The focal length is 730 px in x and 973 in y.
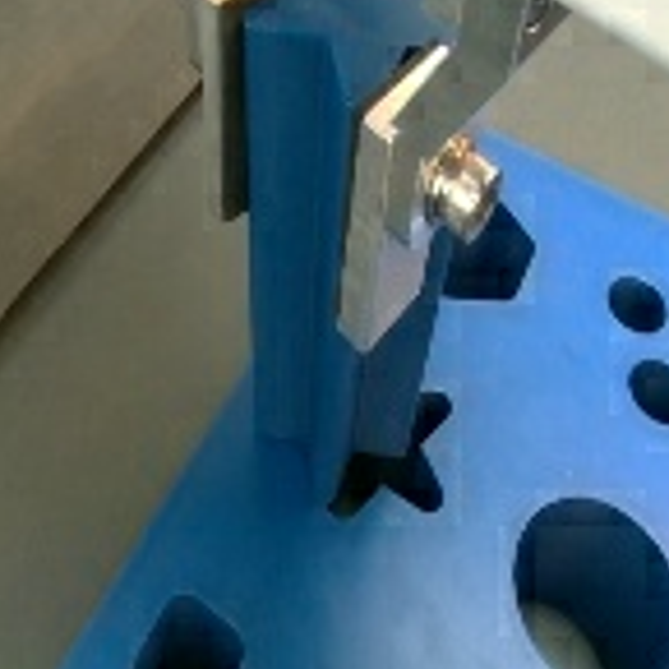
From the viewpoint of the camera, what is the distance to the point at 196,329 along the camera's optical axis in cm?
28.8

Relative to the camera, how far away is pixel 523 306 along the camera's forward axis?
23.8cm

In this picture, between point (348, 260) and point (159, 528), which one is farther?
point (159, 528)

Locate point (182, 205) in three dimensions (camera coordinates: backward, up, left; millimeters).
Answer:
(-323, 43, 69)

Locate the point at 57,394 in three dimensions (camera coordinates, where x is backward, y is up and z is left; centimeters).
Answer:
(-26.8, -1.7, 10.6)

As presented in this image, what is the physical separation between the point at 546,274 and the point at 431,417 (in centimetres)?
5.7

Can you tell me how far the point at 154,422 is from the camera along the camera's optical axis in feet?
0.868

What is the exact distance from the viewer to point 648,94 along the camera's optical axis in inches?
15.29

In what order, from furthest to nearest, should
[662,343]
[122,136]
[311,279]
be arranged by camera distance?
[122,136] → [662,343] → [311,279]

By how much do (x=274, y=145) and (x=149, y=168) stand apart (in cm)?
20.8

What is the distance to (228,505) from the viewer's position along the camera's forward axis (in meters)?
0.195

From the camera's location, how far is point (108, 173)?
316 mm

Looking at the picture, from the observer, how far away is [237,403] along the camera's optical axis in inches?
8.33

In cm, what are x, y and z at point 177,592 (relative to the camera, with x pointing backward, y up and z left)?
(-18.0, -5.0, 4.0)

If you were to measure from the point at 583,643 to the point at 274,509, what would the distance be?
0.106 meters

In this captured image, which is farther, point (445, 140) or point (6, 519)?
point (6, 519)

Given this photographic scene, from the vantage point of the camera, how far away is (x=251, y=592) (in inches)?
7.17

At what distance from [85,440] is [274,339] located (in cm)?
12.0

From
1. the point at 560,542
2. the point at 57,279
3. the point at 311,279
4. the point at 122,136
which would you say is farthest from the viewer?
the point at 122,136

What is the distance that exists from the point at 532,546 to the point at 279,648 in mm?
79

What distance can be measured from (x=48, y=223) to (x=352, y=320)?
20.1 cm

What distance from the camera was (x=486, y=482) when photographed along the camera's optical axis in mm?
204
